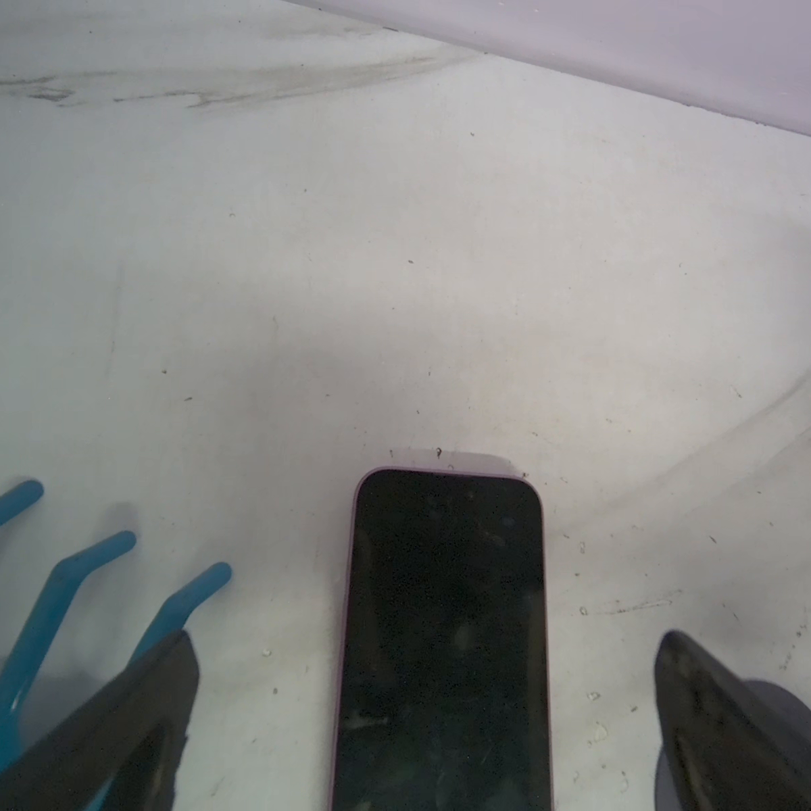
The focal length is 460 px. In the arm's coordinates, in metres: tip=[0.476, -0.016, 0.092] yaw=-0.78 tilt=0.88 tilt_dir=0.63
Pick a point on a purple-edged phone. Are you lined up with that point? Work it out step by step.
Purple-edged phone: at (443, 705)
Spot straight below the gripper: (397, 636)
Offset right in the image ≈ 0.015 m
Offset up in the image ≈ -0.020 m
Image right, in the arm's axes = (cos(yaw), sin(yaw)) = (cos(-0.78), sin(-0.78)) = (0.711, -0.703)
Image up, in the arm's axes = (-sin(yaw), cos(yaw)) = (0.703, 0.711)
Move = offset right · image right + offset up · image up = 0.015 · (0.711, -0.703) + (-0.020) · (0.703, 0.711) = (-0.003, -0.025) m
Target = tip + move = (0.476, -0.016) + (-0.003, -0.025) = (0.473, -0.041) m
Distance to move = √((-0.003)² + (-0.025)²) = 0.025 m
Lined up (within 0.02 m)? 0.025 ≥ 0.02, so no
